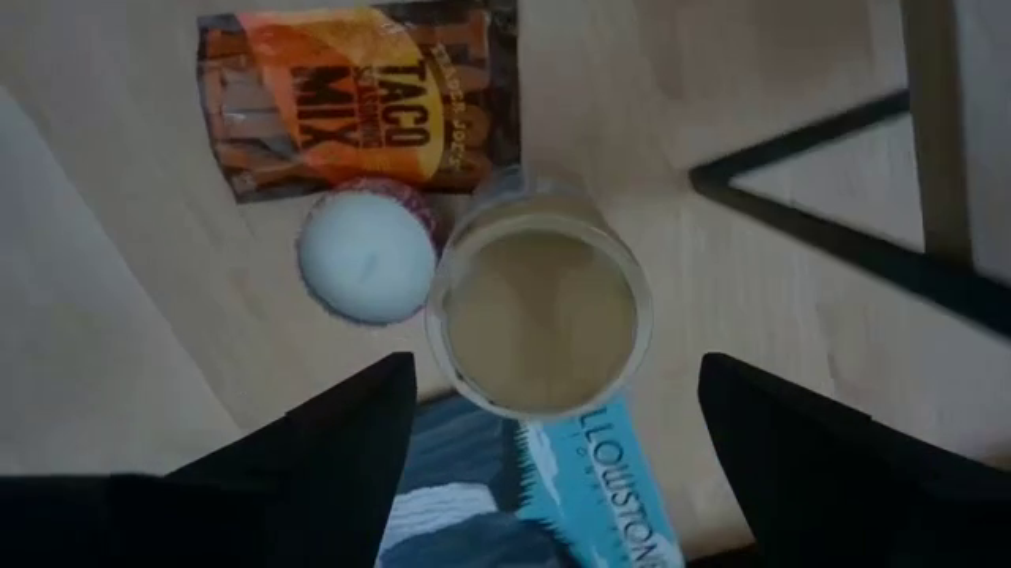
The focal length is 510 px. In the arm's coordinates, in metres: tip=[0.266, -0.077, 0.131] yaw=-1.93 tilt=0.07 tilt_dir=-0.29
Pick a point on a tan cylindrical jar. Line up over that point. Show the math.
Tan cylindrical jar: at (542, 316)
Spot straight below the gripper: (551, 328)
Error right in the picture ≈ -0.002 m
Error up in the picture ≈ 0.003 m
Picture right, in the arm's axes = (cos(yaw), sin(yaw)) = (cos(-1.93), sin(-1.93)) = (-0.352, -0.936)
Picture up, in the arm's axes = (-sin(yaw), cos(yaw)) = (0.936, -0.352)
Move = error right × picture right + error up × picture up = -0.002 × (-0.352, -0.936) + 0.003 × (0.936, -0.352) = (0.004, 0.001) m
Goal = tip + move = (0.266, -0.077) + (0.004, 0.001) = (0.270, -0.076) m
Length of the move = √(0.004² + 0.001²) = 0.004 m
Lined up before moving (within 0.02 m)? 0.004 < 0.02, so yes
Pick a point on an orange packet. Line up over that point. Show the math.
Orange packet: at (356, 97)
Spot straight below the gripper: (551, 328)
Error right in the picture ≈ -0.074 m
Error up in the picture ≈ 0.063 m
Picture right, in the arm's axes = (cos(yaw), sin(yaw)) = (cos(-1.93), sin(-1.93)) = (-0.352, -0.936)
Picture up, in the arm's axes = (-sin(yaw), cos(yaw)) = (0.936, -0.352)
Move = error right × picture right + error up × picture up = -0.074 × (-0.352, -0.936) + 0.063 × (0.936, -0.352) = (0.085, 0.047) m
Goal = tip + move = (0.266, -0.077) + (0.085, 0.047) = (0.351, -0.030) m
Length of the move = √(0.085² + 0.047²) = 0.097 m
Lined up before moving (within 0.02 m)? 0.097 ≥ 0.02, so no
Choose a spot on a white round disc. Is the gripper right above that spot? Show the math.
White round disc: at (368, 251)
Spot straight below the gripper: (551, 328)
Error right in the picture ≈ -0.068 m
Error up in the picture ≈ 0.003 m
Picture right, in the arm's axes = (cos(yaw), sin(yaw)) = (cos(-1.93), sin(-1.93)) = (-0.352, -0.936)
Picture up, in the arm's axes = (-sin(yaw), cos(yaw)) = (0.936, -0.352)
Move = error right × picture right + error up × picture up = -0.068 × (-0.352, -0.936) + 0.003 × (0.936, -0.352) = (0.027, 0.063) m
Goal = tip + move = (0.266, -0.077) + (0.027, 0.063) = (0.293, -0.014) m
Length of the move = √(0.027² + 0.063²) = 0.069 m
Lined up (within 0.02 m)? 0.069 ≥ 0.02, so no
